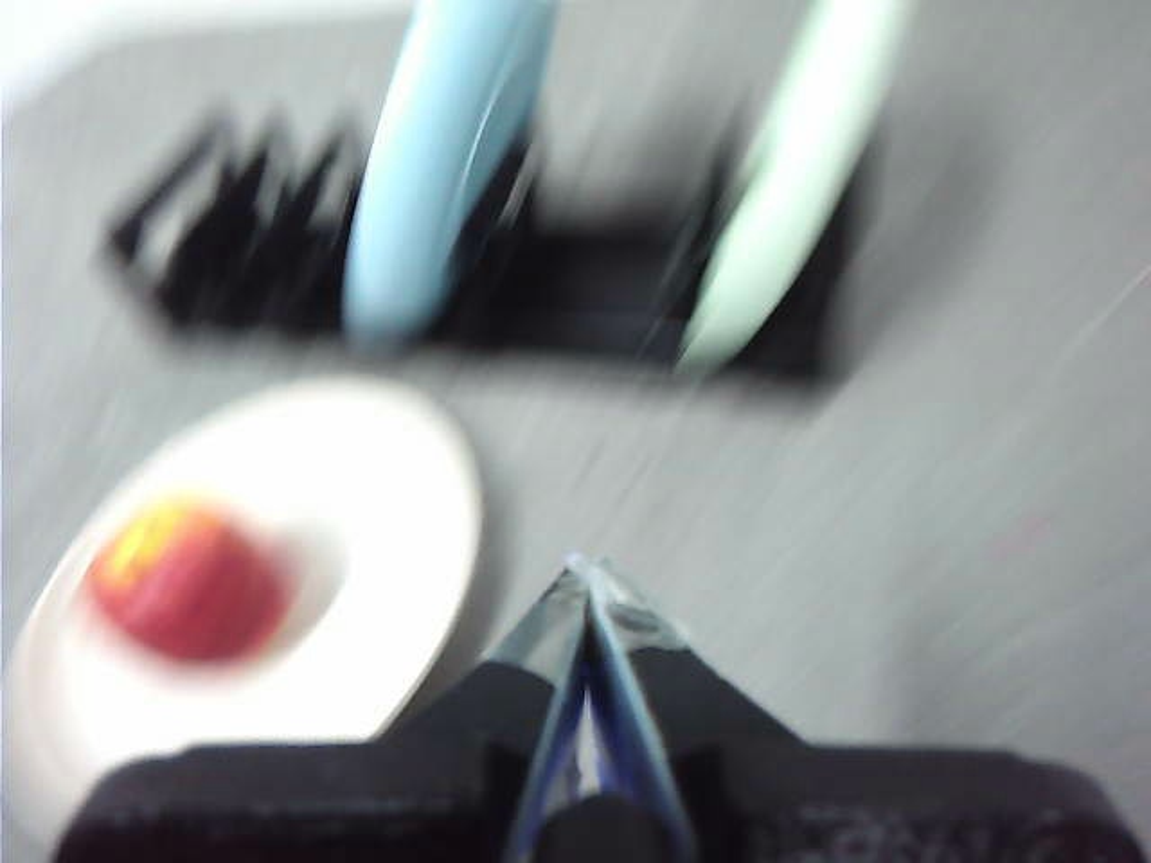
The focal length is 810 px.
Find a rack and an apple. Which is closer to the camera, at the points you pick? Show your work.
Rack: at (576, 290), depth ≈ 46.7 cm
Apple: at (189, 579), depth ≈ 30.7 cm
Depths: 30.7 < 46.7
Closer to the camera: apple
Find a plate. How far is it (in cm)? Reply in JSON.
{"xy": [387, 522], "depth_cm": 37.5}
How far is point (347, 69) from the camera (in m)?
0.725
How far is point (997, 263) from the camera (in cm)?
42.2
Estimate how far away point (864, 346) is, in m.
0.403
